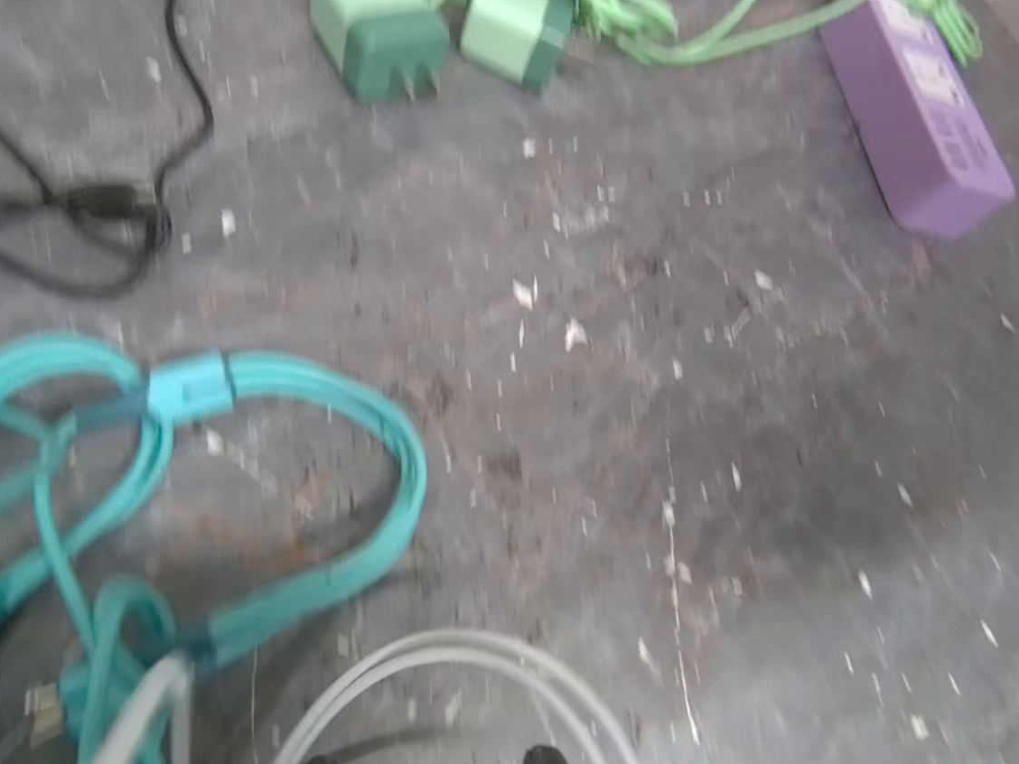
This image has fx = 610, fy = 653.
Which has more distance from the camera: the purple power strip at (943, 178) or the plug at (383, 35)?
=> the purple power strip
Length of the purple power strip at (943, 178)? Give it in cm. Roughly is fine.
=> 14 centimeters
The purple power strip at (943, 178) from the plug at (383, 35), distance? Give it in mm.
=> 289 millimeters
